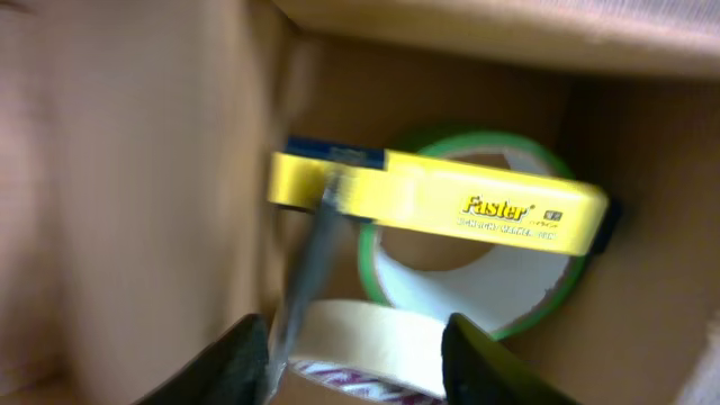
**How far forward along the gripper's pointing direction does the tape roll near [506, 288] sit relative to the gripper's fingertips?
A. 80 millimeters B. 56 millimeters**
B. 56 millimeters

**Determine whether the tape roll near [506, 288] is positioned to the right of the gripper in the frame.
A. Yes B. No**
A. Yes

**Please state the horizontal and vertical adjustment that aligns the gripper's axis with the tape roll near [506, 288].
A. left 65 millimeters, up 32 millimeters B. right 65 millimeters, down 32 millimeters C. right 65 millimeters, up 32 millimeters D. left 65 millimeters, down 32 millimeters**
B. right 65 millimeters, down 32 millimeters

